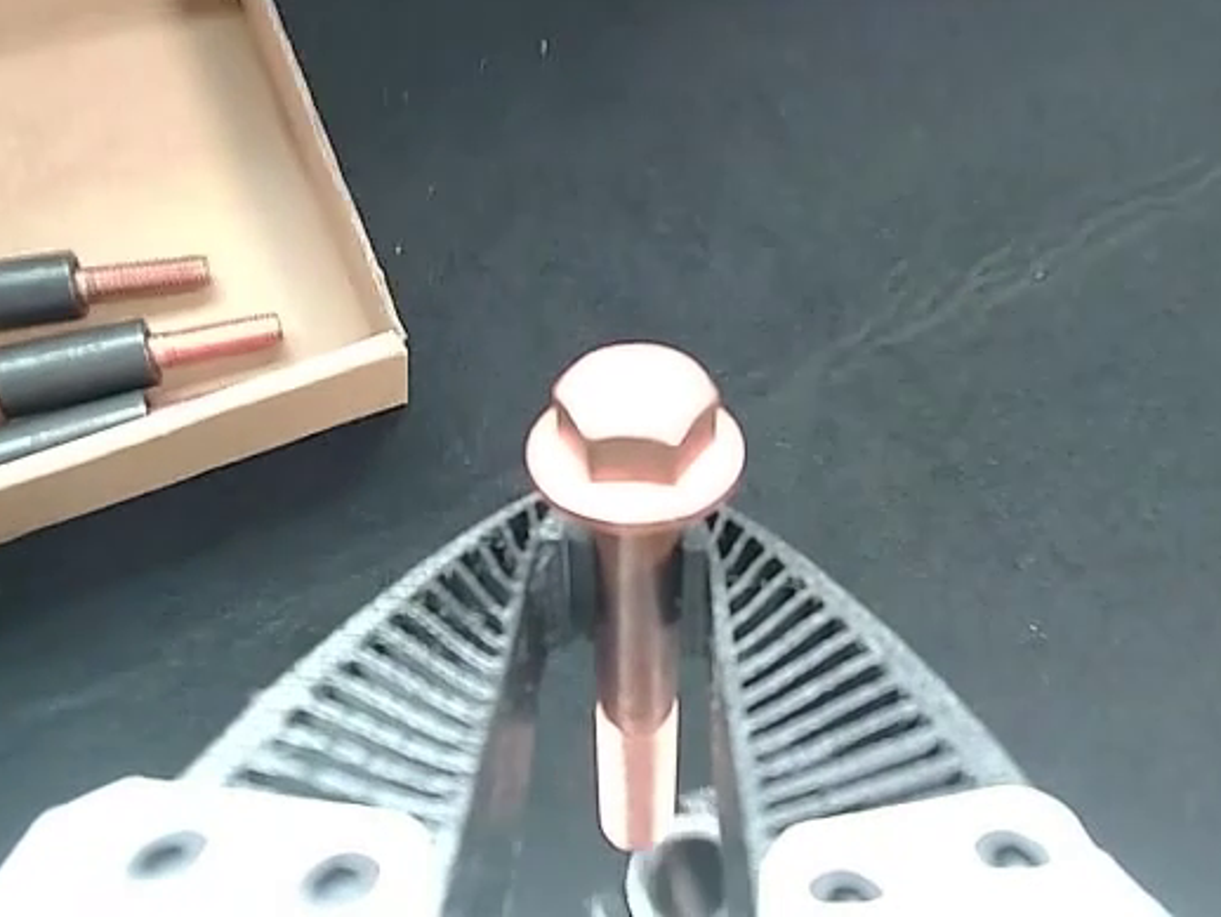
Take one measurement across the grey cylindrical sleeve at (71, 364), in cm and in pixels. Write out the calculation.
Physical size ≈ 1.6 cm
Edge pixels: (65, 336), (80, 400)
Apparent size = √((80 - 65)² + (400 - 336)²) = 66 px
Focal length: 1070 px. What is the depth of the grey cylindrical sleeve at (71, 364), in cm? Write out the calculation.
Depth = focal length · physical size / apparent size = 1070 · 1.6 / 66 = 25.9 cm
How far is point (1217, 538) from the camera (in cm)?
35.0
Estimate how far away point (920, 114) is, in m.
0.381
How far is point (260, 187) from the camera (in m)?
0.293
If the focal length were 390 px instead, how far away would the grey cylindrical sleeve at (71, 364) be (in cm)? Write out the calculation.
Depth = focal length · physical size / apparent size = 390 · 1.6 / 66 = 9.5 cm
